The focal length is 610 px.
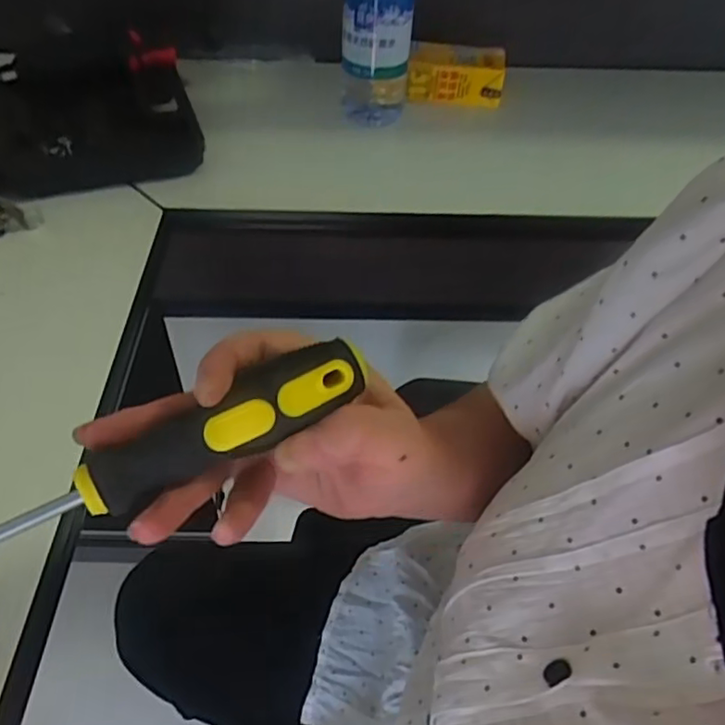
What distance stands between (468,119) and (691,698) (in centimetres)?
55.5

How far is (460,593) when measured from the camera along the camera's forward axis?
281 mm

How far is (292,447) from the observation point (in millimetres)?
211

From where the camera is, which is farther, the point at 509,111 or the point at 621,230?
the point at 509,111

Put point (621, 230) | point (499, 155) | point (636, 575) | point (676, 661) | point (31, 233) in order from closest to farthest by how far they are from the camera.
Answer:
point (676, 661) < point (636, 575) < point (31, 233) < point (621, 230) < point (499, 155)

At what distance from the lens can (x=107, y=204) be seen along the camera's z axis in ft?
1.659

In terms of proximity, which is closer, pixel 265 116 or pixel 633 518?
pixel 633 518

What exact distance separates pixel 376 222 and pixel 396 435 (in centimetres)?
32.0

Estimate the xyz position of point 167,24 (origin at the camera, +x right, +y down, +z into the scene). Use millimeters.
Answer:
(-206, -354, 651)

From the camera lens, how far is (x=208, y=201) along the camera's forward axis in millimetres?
508

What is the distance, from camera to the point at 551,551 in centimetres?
25.5

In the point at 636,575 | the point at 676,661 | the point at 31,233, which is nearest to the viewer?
the point at 676,661

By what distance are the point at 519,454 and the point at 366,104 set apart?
40.6 cm

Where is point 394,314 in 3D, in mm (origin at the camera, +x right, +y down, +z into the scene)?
(33, -49, 633)

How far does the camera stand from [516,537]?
0.273 metres

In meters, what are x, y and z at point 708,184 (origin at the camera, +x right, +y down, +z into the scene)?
(0.144, -0.074, 0.262)

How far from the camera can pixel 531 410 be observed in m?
0.331

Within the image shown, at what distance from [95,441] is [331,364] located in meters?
0.085

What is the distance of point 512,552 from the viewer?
0.883 ft

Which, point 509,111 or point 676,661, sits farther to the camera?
point 509,111

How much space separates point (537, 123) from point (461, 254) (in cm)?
18.4

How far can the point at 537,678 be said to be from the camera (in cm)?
23.3

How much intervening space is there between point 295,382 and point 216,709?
42.3 centimetres
